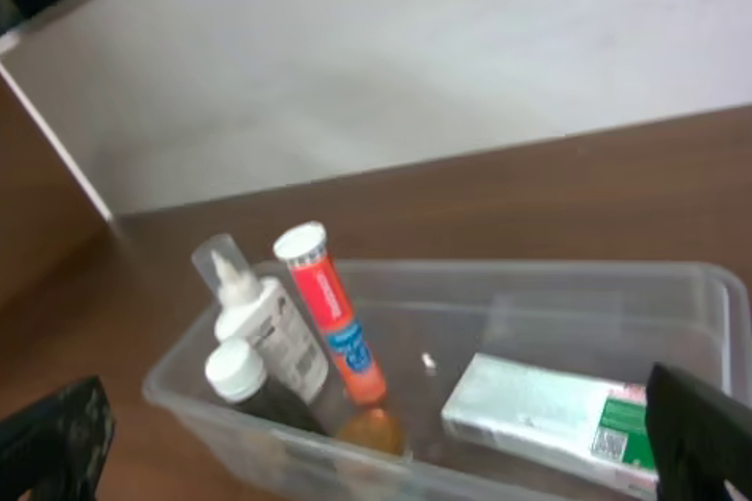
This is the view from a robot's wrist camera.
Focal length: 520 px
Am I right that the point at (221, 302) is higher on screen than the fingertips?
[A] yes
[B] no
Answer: [A] yes
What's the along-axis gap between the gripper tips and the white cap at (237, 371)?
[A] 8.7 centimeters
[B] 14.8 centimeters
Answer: [B] 14.8 centimeters
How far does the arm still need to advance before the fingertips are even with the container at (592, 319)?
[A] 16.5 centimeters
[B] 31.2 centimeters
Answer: [A] 16.5 centimeters
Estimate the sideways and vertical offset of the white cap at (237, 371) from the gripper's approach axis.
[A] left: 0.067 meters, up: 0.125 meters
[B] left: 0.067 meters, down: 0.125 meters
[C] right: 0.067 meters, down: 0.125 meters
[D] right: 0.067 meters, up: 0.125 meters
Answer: [B] left: 0.067 meters, down: 0.125 meters
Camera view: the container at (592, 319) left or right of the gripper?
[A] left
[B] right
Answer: [B] right
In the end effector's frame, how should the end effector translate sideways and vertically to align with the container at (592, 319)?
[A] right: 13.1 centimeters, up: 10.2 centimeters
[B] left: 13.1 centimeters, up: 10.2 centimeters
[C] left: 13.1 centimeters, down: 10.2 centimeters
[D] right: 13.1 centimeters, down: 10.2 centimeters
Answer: [D] right: 13.1 centimeters, down: 10.2 centimeters
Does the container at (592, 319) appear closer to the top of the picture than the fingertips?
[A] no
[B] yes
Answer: [B] yes
